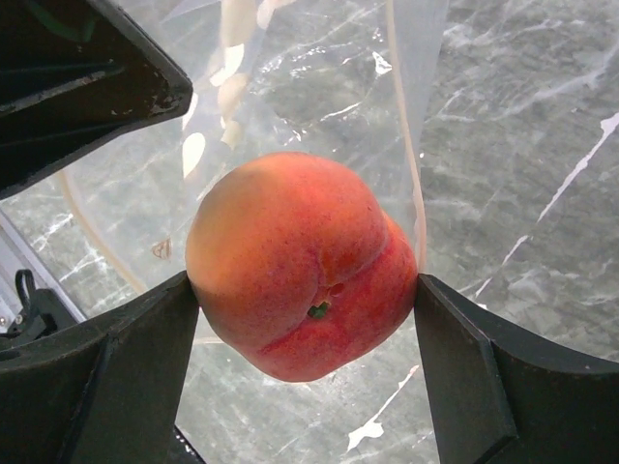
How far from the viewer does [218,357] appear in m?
0.38

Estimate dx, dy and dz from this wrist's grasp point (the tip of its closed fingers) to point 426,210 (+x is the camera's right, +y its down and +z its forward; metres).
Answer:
(0.093, -0.035, 0.183)

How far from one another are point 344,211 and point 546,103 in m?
0.27

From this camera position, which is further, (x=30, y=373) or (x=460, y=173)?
(x=460, y=173)

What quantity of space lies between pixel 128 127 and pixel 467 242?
258mm

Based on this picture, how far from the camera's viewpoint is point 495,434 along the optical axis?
76mm

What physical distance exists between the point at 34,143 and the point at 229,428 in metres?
0.32

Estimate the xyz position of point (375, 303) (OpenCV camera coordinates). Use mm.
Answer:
(21, 22, 132)

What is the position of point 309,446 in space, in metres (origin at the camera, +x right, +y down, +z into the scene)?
(0.000, 0.174, 0.340)

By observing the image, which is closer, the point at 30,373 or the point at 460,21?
the point at 30,373

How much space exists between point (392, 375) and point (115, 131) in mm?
270

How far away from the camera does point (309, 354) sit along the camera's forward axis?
133 millimetres

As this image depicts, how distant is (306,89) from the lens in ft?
1.26

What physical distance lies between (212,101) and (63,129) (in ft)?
1.03

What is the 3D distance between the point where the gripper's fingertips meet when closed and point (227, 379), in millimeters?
260

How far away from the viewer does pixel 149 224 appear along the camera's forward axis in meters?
0.43

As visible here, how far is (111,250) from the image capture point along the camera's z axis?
0.44m

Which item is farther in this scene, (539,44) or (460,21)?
(460,21)

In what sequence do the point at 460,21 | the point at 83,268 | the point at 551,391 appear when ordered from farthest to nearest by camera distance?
the point at 83,268 > the point at 460,21 > the point at 551,391

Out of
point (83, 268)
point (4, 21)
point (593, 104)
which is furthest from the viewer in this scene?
point (83, 268)

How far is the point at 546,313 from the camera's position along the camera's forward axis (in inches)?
11.51

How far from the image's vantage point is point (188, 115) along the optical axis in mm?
427

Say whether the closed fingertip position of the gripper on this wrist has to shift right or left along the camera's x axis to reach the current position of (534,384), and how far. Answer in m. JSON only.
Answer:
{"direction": "right", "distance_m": 0.034}

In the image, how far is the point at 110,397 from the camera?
8.5 cm

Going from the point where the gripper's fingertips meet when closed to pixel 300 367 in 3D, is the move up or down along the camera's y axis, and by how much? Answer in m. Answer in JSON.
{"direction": "down", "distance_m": 0.026}

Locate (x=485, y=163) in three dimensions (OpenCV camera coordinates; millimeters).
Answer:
(137, -53, 320)
